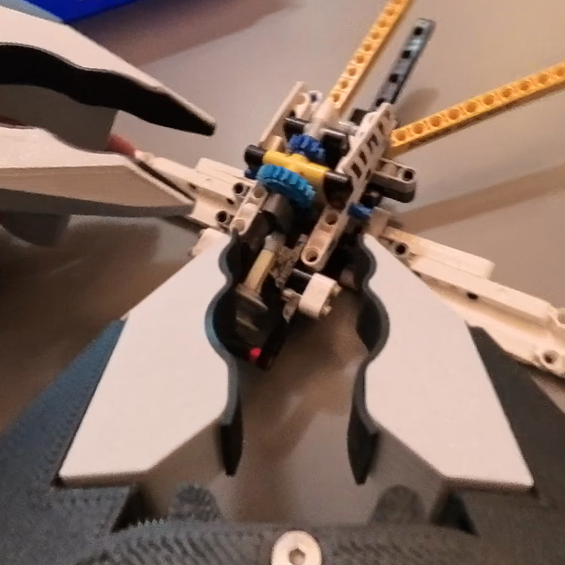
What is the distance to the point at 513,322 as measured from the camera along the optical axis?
0.529 feet

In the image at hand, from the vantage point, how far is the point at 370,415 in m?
0.072

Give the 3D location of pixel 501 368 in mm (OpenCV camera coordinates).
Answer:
(43, 17, 80)

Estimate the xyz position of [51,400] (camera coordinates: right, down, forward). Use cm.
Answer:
(-4.1, 2.1, 7.7)

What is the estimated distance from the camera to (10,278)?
0.219 m

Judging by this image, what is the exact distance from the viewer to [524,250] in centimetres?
17.7

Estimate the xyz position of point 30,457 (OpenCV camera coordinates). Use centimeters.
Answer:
(-3.9, 2.7, 6.7)

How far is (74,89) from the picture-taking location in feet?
0.512

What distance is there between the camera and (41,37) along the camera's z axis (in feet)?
0.489

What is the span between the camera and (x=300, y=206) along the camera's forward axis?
146mm

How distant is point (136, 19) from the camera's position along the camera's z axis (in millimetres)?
311

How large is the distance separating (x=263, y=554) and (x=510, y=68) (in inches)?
10.58

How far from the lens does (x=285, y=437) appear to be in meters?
0.160
